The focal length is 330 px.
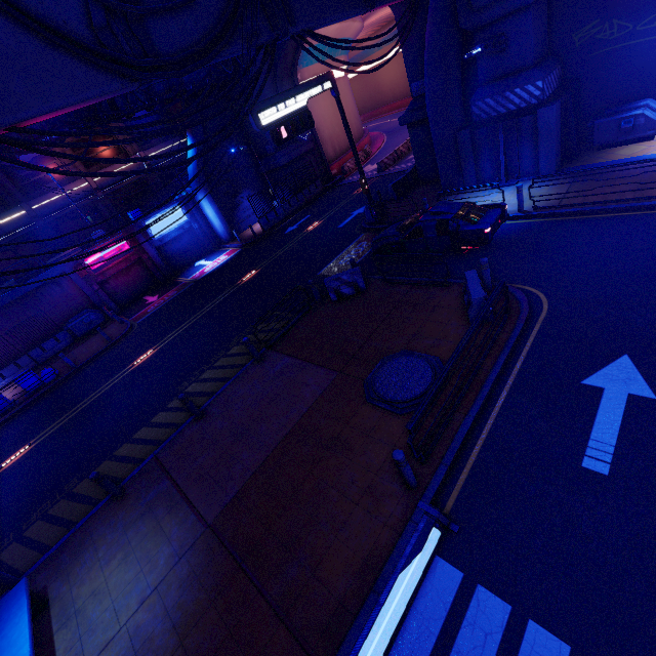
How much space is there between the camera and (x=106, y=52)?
270 inches

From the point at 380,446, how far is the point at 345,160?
33315mm

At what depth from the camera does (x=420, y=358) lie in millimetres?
8797

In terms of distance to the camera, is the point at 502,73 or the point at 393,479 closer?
the point at 393,479

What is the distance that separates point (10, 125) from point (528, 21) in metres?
17.0

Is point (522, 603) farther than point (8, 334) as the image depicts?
No

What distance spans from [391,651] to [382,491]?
2278mm

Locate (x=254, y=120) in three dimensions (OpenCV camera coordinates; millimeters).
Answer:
(-2868, -8123, 12836)

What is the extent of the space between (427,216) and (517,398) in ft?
25.5

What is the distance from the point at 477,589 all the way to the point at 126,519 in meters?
8.41

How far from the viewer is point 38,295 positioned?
73.3 ft

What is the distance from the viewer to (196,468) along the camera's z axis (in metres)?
9.01

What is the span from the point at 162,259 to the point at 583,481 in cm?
2988

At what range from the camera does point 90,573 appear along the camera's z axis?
7707 millimetres

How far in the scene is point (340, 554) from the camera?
5949 mm

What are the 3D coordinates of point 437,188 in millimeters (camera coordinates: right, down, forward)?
(6318, -8098, 18984)

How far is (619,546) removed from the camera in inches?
188

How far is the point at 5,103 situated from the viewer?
6.41m

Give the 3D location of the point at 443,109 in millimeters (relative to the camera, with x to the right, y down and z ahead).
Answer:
(5392, -10232, 15336)

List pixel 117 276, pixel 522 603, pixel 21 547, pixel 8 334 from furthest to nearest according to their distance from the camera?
pixel 117 276 > pixel 8 334 > pixel 21 547 > pixel 522 603

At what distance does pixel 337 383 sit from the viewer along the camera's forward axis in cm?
945

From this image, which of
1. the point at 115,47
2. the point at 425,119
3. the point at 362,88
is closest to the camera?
the point at 115,47

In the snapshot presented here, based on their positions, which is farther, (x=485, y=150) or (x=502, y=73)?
(x=485, y=150)
